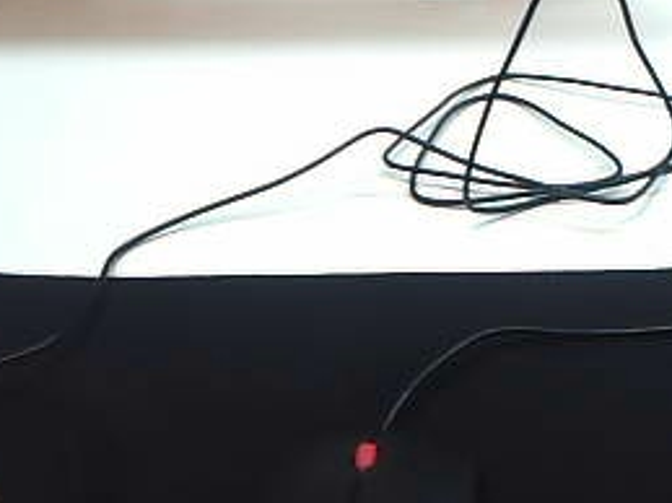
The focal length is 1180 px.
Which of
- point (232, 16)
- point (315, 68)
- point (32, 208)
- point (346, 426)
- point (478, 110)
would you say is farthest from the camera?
point (232, 16)

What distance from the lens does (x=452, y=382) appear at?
0.368m

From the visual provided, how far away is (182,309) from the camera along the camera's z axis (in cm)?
42.3

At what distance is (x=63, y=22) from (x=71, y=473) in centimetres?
41.5

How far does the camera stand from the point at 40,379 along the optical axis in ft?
1.304

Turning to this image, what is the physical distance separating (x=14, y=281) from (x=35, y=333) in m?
0.039

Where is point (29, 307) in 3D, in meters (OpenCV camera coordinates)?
(-0.106, 0.019, 0.437)

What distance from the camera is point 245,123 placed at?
567mm

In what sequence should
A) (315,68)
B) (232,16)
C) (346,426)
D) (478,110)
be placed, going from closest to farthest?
(346,426), (478,110), (315,68), (232,16)

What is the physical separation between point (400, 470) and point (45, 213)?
0.252m

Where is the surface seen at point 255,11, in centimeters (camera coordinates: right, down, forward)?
(-4.6, -14.0, 70.2)

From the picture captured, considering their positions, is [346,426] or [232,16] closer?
[346,426]

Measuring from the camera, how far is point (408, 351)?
15.16 inches

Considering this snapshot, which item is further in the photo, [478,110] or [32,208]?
[478,110]

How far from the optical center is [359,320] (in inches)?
15.94

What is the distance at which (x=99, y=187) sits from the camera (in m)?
0.522

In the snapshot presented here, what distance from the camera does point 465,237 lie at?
1.480 ft

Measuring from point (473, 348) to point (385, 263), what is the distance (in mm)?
72

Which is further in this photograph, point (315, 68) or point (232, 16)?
point (232, 16)

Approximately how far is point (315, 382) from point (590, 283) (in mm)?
104

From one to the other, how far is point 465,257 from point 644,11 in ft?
0.906

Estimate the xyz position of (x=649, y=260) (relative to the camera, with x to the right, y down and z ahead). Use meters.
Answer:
(0.115, 0.004, 0.423)

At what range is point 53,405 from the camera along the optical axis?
38.5cm
